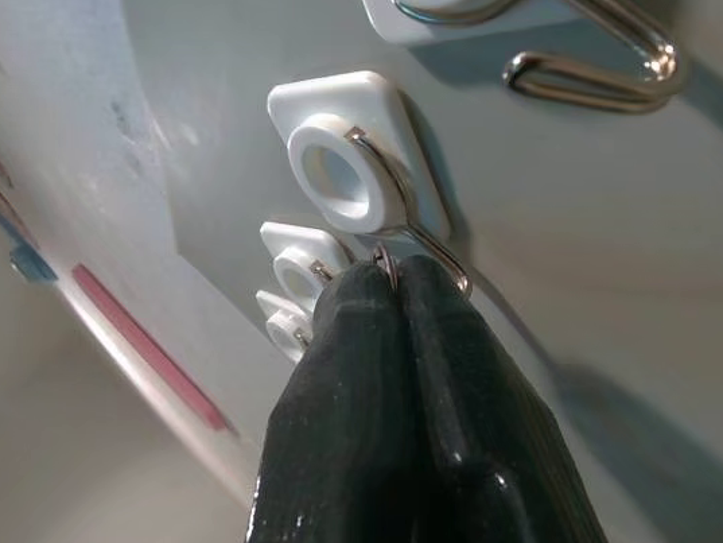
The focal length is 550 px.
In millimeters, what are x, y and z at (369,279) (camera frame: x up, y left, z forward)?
(-1, -1, 88)

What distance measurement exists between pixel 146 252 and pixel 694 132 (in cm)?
36.0

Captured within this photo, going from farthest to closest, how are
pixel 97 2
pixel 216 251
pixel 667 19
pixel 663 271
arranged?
pixel 216 251 → pixel 97 2 → pixel 663 271 → pixel 667 19

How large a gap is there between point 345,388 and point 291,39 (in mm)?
81

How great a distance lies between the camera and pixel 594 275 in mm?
94

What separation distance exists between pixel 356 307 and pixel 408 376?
0.043 feet

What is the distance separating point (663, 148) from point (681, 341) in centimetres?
3.5

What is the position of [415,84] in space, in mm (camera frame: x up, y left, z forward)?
(33, -10, 96)

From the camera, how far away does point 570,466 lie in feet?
0.202

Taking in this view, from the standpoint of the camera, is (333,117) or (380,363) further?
(333,117)

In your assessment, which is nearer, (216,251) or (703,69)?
(703,69)

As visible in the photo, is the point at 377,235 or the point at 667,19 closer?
the point at 667,19

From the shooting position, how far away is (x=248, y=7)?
0.117m

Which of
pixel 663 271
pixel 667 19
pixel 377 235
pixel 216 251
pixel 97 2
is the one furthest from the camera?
pixel 216 251

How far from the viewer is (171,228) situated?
11.15 inches

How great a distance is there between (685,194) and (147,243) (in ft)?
1.088

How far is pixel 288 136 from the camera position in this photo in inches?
4.98

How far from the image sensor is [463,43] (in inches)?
3.27

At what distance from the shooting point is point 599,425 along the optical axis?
12.0 centimetres

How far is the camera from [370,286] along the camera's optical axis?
8.5 centimetres

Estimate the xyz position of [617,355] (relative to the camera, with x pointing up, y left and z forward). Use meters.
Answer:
(-0.016, -0.048, 0.103)

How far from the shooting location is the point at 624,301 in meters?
0.093

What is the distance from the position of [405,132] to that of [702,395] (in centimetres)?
6.9
